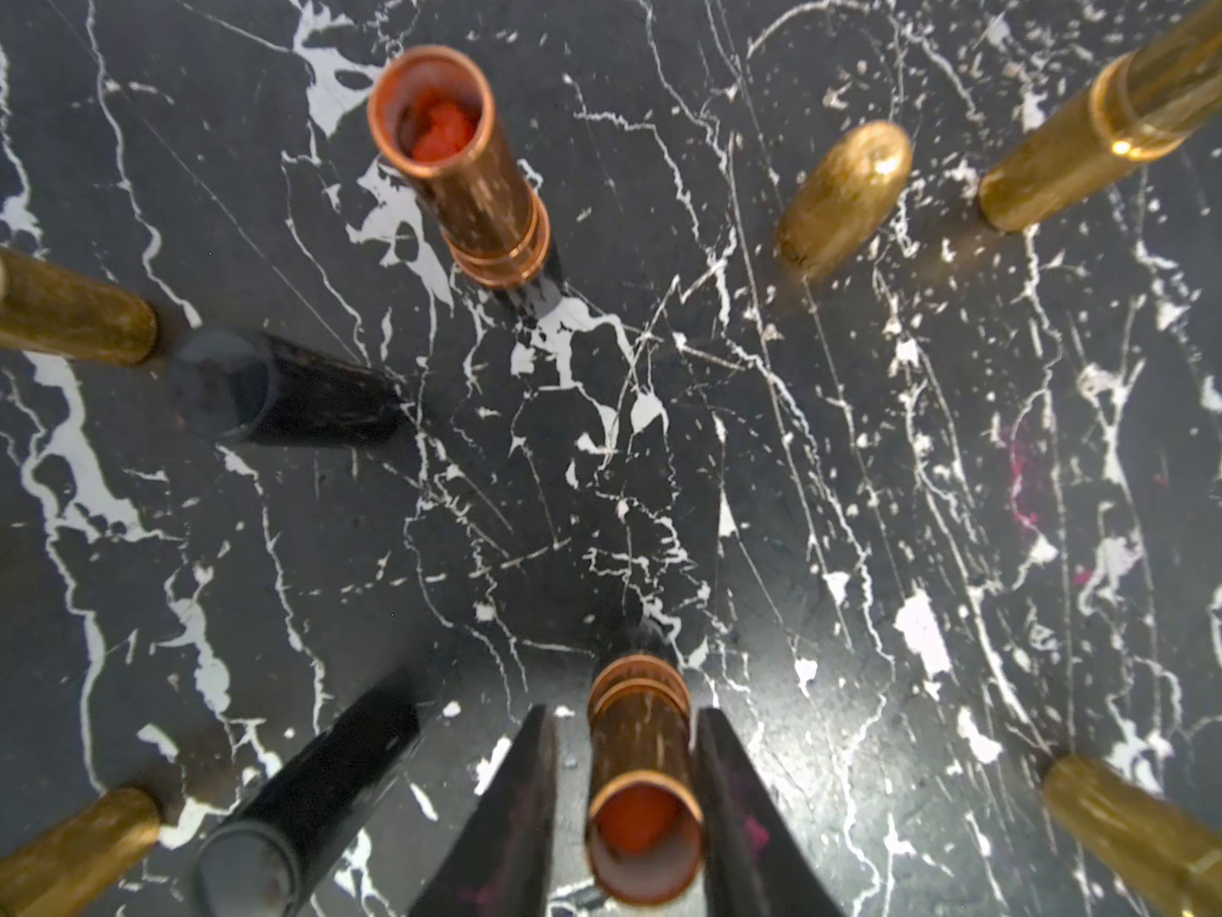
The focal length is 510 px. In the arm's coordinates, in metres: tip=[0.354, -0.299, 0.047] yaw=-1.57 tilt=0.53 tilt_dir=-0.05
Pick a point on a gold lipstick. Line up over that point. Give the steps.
Gold lipstick: pixel (1165, 87)
Spot straight below the gripper: (632, 737)
Error right in the image ~ 0.094 m
Error up in the image ~ 0.108 m
Image right, in the arm's axes = (cos(yaw), sin(yaw)) = (cos(-1.57), sin(-1.57)) = (0.001, -1.000)
Image up, in the arm's axes = (-sin(yaw), cos(yaw)) = (1.000, 0.001)
Move = error right * image right + error up * image up = 0.094 * (0.001, -1.000) + 0.108 * (1.000, 0.001) = (0.108, -0.094) m
Target = tip + move = (0.354, -0.299) + (0.108, -0.094) = (0.462, -0.393) m
Distance to move = sqrt(0.108**2 + (-0.094)**2) = 0.143 m
Lined up to begin with (within 0.02 m)? 0.143 >= 0.02, so no
